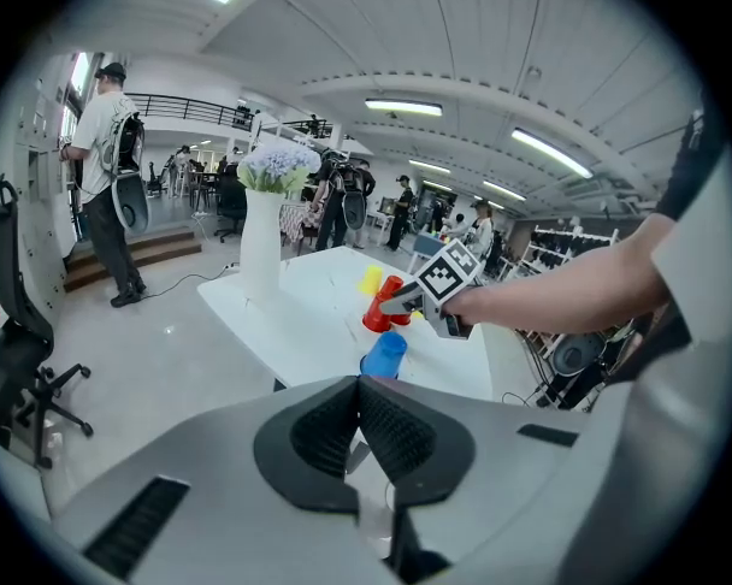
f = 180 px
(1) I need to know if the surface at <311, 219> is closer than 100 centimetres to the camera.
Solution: no
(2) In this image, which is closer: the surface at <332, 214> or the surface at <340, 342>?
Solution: the surface at <340, 342>
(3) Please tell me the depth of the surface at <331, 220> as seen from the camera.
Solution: 219 centimetres
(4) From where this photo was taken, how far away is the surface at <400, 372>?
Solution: 33 centimetres
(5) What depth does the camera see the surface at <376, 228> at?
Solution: 460 centimetres
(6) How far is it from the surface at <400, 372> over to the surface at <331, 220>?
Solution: 220 centimetres
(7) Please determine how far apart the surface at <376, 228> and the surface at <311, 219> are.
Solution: 269 centimetres
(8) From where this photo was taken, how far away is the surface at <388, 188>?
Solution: 489 centimetres
